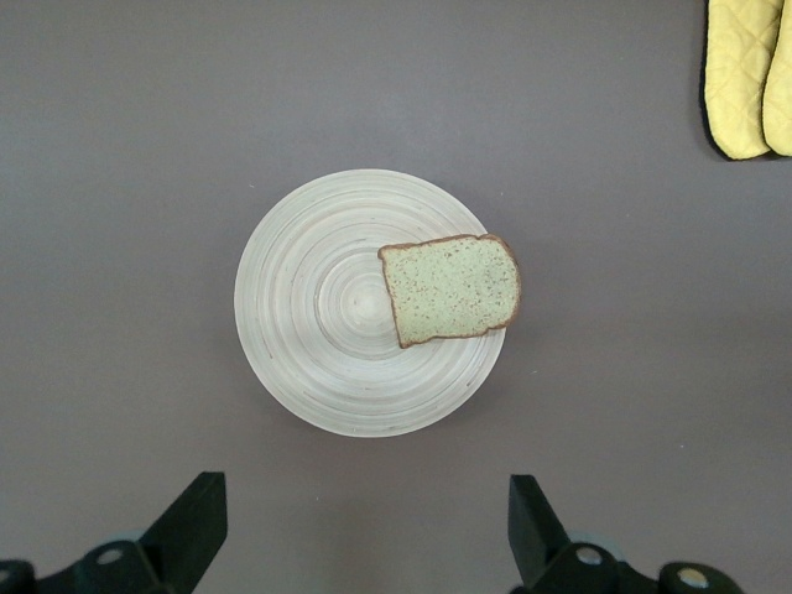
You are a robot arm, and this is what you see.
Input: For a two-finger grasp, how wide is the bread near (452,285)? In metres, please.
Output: I'd put it at 0.140 metres.
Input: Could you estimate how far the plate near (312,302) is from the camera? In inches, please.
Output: Somewhere near 21.6 inches.
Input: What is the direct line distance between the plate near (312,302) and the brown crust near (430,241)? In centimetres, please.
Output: Best guess: 15.2 centimetres.
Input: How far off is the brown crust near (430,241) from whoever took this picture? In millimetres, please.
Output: Around 510 millimetres.
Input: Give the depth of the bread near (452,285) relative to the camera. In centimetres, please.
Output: I'd estimate 50.9 centimetres.
